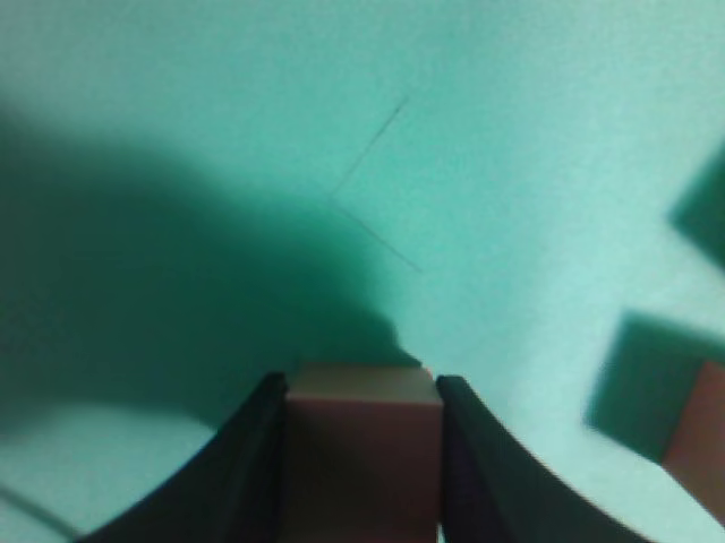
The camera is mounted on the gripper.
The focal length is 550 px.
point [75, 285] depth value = 13cm
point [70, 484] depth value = 13cm
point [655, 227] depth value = 13cm
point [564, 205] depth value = 13cm
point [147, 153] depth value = 12cm
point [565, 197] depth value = 13cm
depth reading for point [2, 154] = 12cm
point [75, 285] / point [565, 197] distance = 11cm
